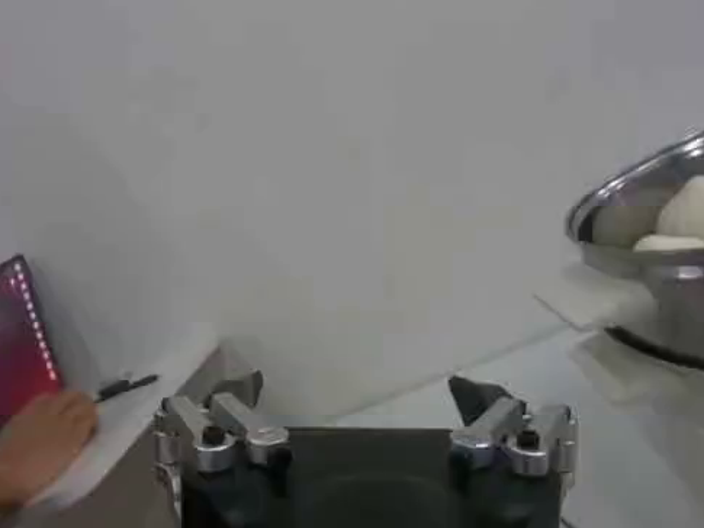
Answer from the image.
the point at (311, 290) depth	70.0 centimeters
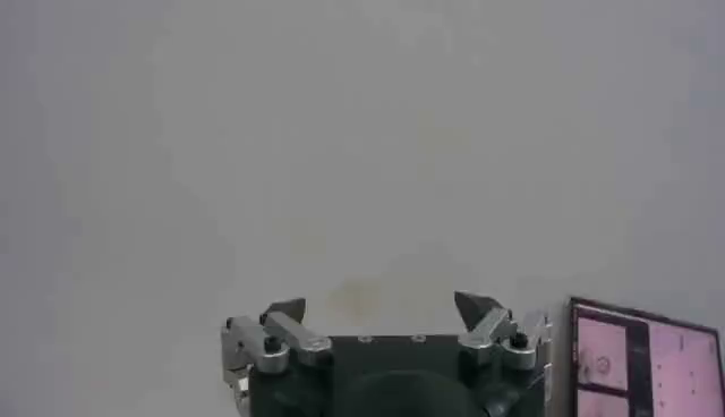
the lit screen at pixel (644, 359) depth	70.1 centimeters
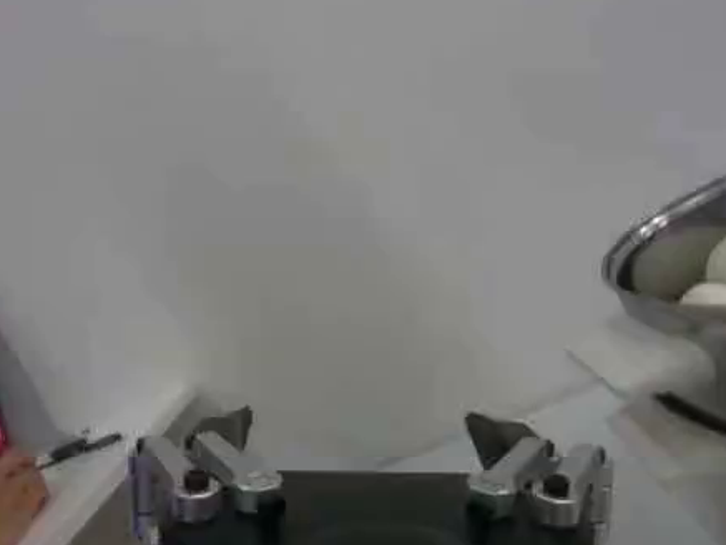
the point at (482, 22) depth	58.5 centimeters
